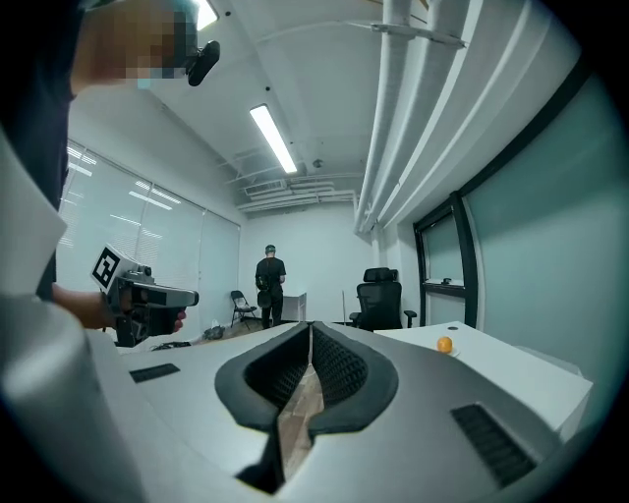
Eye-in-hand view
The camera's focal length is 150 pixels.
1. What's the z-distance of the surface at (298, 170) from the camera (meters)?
3.15 m.
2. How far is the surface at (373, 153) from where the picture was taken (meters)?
1.01 m.
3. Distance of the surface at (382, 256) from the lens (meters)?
2.75 m.
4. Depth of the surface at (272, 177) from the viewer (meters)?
3.36 m.
